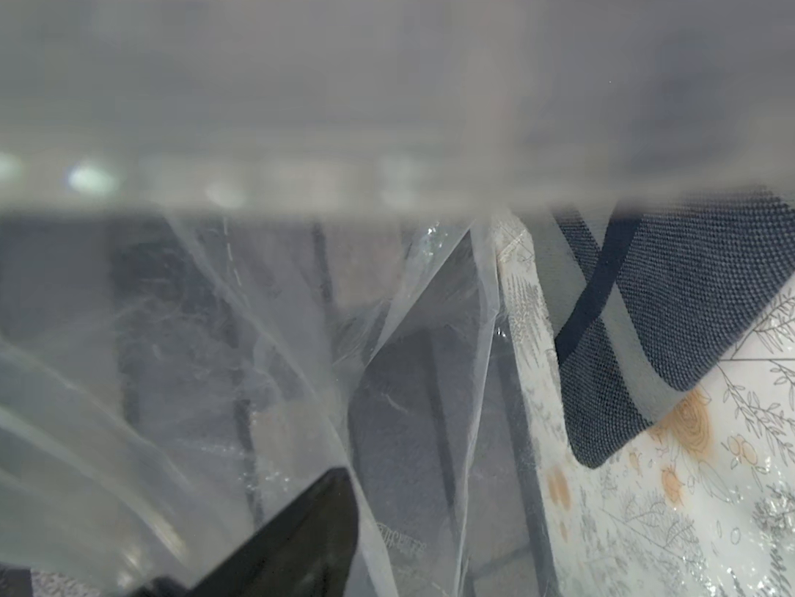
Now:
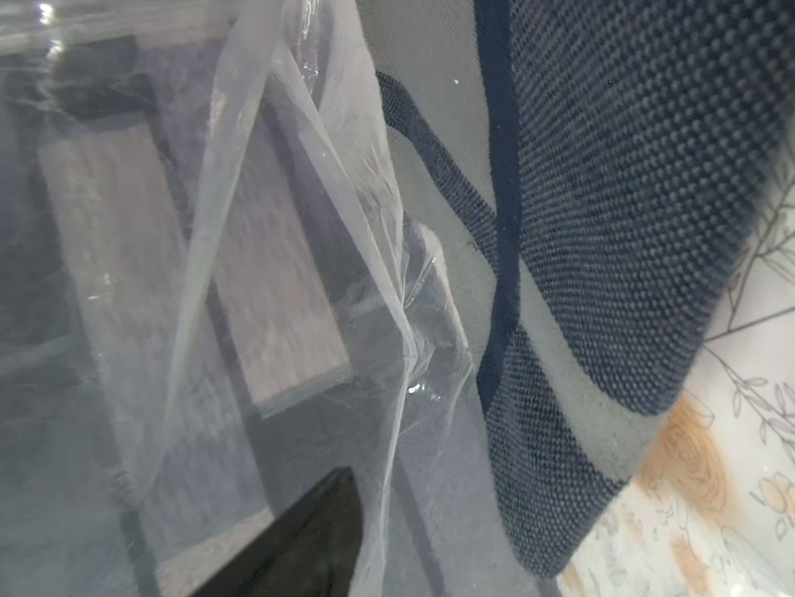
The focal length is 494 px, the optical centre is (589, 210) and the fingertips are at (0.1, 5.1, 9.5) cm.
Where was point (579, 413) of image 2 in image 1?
[635, 380]
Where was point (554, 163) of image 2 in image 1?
[660, 255]
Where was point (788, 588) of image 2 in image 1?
[730, 496]
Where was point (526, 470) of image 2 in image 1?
[592, 404]
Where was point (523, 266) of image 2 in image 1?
[616, 288]
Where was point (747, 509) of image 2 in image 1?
[717, 452]
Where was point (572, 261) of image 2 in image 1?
[655, 301]
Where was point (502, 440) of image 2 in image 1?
[574, 384]
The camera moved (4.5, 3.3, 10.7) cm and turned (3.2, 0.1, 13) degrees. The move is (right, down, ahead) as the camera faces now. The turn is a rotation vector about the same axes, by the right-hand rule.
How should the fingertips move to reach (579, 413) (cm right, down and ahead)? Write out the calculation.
Match in image 1: (635, 380)
Lens distortion: small
Without the rotation = (635, 380) rotated by (-3.2, -0.1, -13) degrees = (676, 396)
Parallax in x = 676 - 579 = 97 px
Pixels from centre = 676 - 589 = 87 px
Depth = (focal length * move right - pixels from centre * move ahead) / parallax = (494 * 4.5 - 87 * 10.7) / 97 = (2223 - 930.9) / 97 = 1292.1 / 97 = 13.3 cm
Right of the camera ≈ -0.3 cm
Down from the camera ≈ 5.1 cm
Offset = (right, down, depth) - fingertips = (-0.3, 5.1, 13.3) - (0.1, 5.1, 9.5) = (-0.4, 0.0, 3.8) cm
If I closed now, would that point be between the fingertips? no
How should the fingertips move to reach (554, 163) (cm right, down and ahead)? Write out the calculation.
Match in image 1: (660, 255)
Lens distortion: small
Without the rotation = (660, 255) rotated by (-3.2, -0.1, -13) degrees = (671, 266)
Parallax in x = 671 - 554 = 117 px
Pixels from centre = 671 - 589 = 82 px
Depth = (focal length * move right - pixels from centre * move ahead) / parallax = (494 * 4.5 - 82 * 10.7) / 117 = (2223 - 877.4) / 117 = 1345.6 / 117 = 11.5 cm
Right of the camera = (x - centre x) * depth / focal length = (554 - 589) * 11.5 / 494 = -0.8 cm
Down from the camera = (y - centre y) * depth / focal length = (163 - 210) * 11.5 / 494 = -1.1 cm
Offset = (right, down, depth) - fingertips = (-0.8, -1.1, 11.5) - (0.1, 5.1, 9.5) = (-0.9, -6.2, 2.0) cm
If I closed now, would that point be between the fingertips? no
